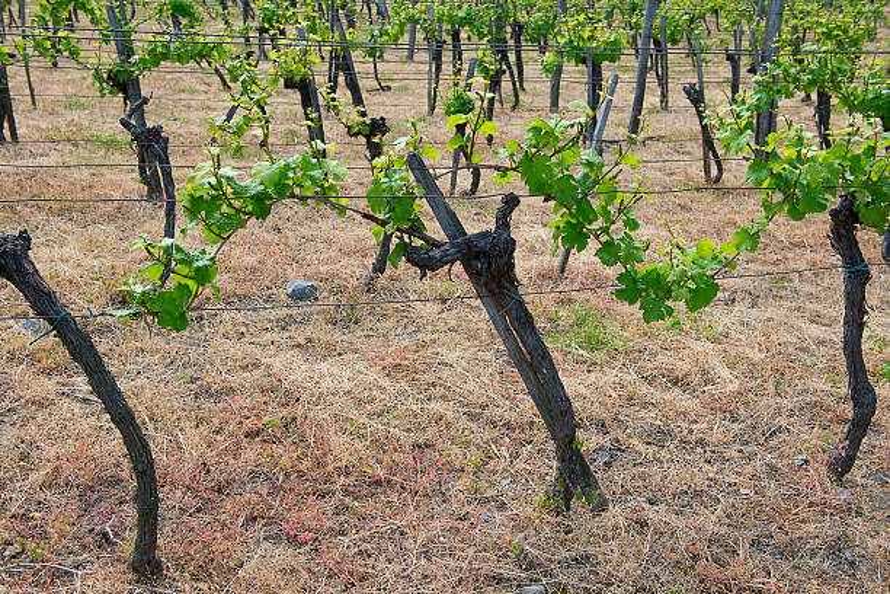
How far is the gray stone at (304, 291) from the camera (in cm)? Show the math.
Opposite edges: (286, 290), (317, 290)
Actual span ≈ 26.5 cm
Span in the image = 317 − 286 = 31 px
Focal length ≈ 690 px
Distance from the camera = focal length × actual span / span in the image = 690 × 26.5 / 31 = 589.8 cm
